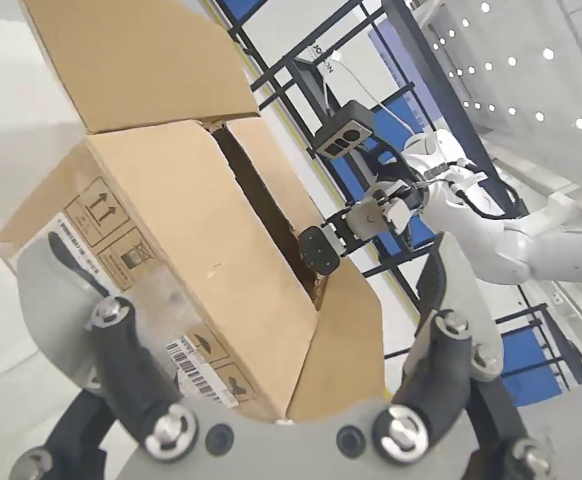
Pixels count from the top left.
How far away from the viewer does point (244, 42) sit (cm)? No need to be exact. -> 288cm
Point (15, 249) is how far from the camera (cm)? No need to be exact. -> 25cm
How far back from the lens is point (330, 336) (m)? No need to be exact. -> 0.33m
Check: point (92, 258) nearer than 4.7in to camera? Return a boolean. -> false
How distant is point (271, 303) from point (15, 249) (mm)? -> 221mm
